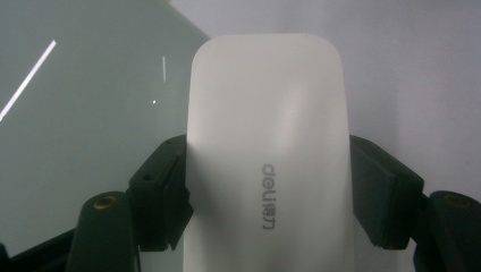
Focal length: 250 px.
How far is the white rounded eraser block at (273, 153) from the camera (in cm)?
8.4
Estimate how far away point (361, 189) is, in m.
0.079
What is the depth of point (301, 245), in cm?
7.6
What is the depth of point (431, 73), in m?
0.168
